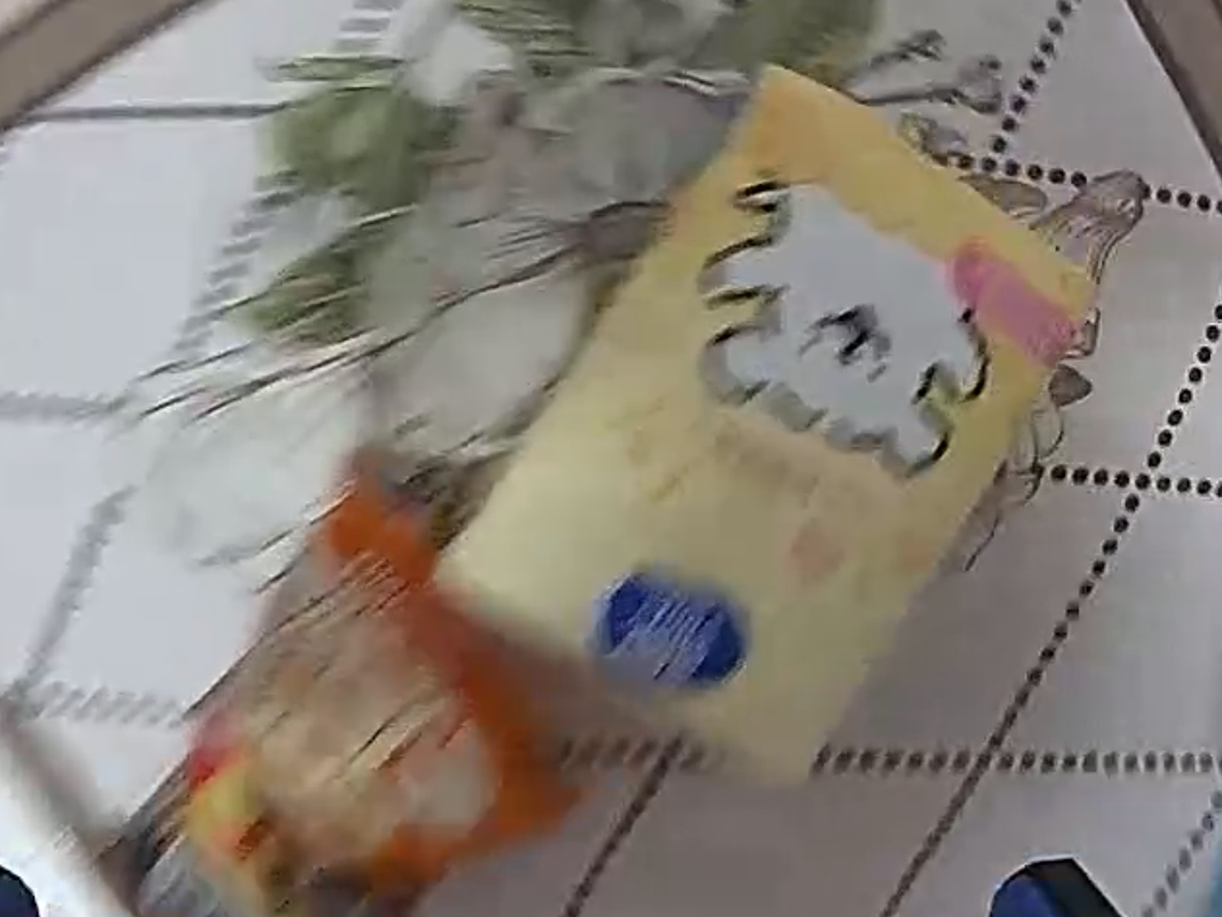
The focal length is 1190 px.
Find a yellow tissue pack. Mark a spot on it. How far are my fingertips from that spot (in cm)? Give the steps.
Where the fingertips would meet: at (504, 837), depth ≈ 13.1 cm
Yellow tissue pack: at (793, 401), depth ≈ 15.8 cm
Forward = object depth - fingertip depth = 15.8 - 13.1 = 2.7 cm
Right of the fingertips ≈ 3.9 cm
Down from the fingertips ≈ -5.2 cm
Distance = √(forward² + right² + down²) = √(2.7² + 3.9² + (-5.2)²) = 7.0 cm
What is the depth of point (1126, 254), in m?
0.20
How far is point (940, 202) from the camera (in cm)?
15.9
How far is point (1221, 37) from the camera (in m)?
0.19
